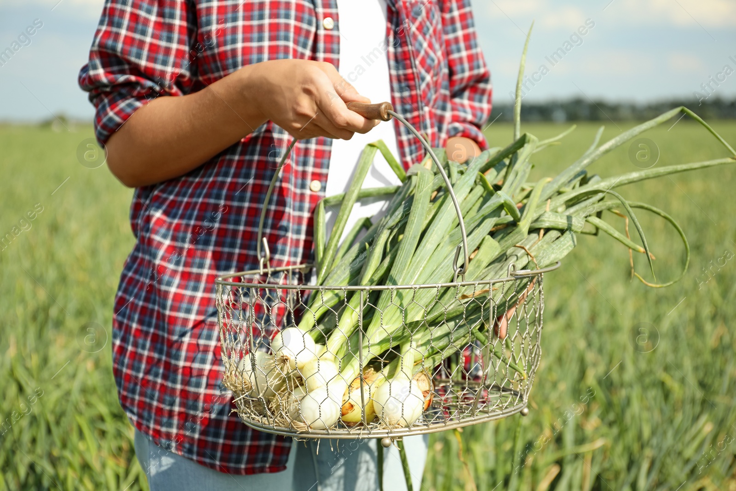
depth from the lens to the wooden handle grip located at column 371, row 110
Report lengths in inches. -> 35.2 inches
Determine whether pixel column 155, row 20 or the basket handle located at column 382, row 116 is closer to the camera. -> the basket handle located at column 382, row 116
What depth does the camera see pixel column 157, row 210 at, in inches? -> 45.2 inches
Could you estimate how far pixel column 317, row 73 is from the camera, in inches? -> 36.2 inches
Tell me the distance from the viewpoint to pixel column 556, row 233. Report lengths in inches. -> 44.3 inches
